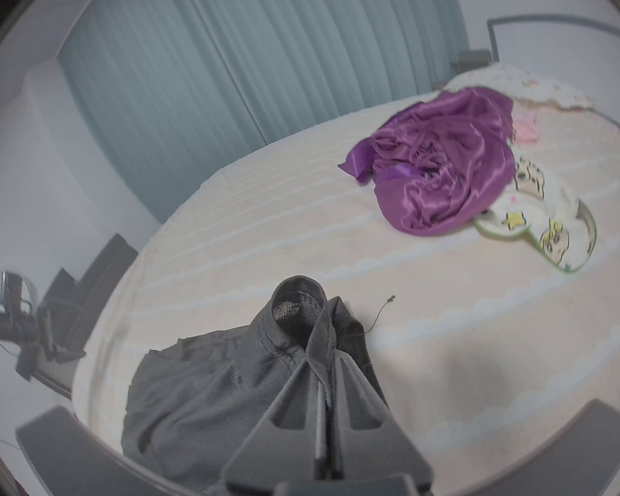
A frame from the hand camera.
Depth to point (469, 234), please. approx. 158 mm
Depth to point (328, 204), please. approx. 301 mm
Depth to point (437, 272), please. approx. 149 mm
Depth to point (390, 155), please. approx. 239 mm
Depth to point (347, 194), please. approx. 298 mm
